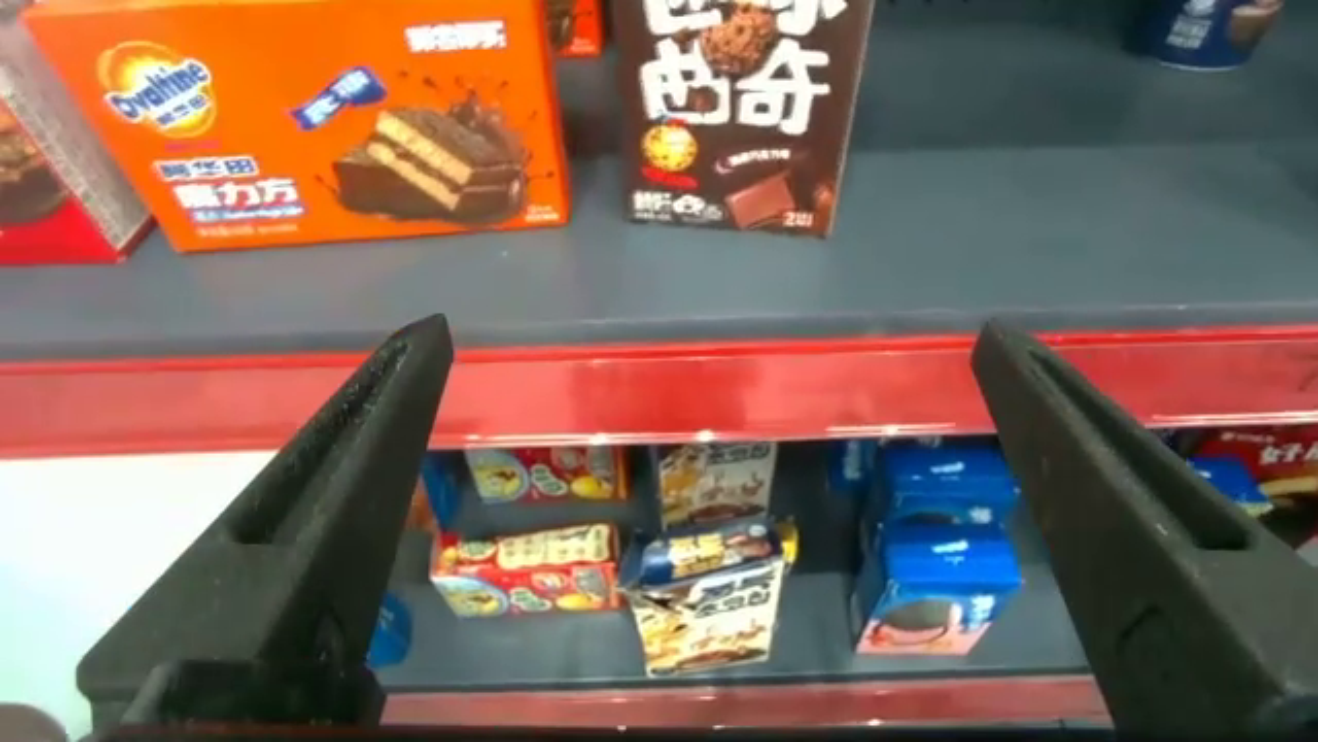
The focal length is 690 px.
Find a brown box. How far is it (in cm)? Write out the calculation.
Position in the image: (738, 73)
Endpoints: (625, 118), (851, 118)
Span in pixels = 851 - 625 = 226 px
Real span: about 8.7 cm
Distance from the camera = focal length * real span / span in pixels = 690 * 8.7 / 226 = 26.6 cm
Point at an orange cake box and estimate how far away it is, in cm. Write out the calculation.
Position in the image: (309, 120)
Endpoints: (93, 125), (559, 125)
Span in pixels = 559 - 93 = 466 px
Real span: about 17.4 cm
Distance from the camera = focal length * real span / span in pixels = 690 * 17.4 / 466 = 25.8 cm
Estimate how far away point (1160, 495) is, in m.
0.081
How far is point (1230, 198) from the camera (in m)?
0.317
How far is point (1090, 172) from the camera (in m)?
0.333
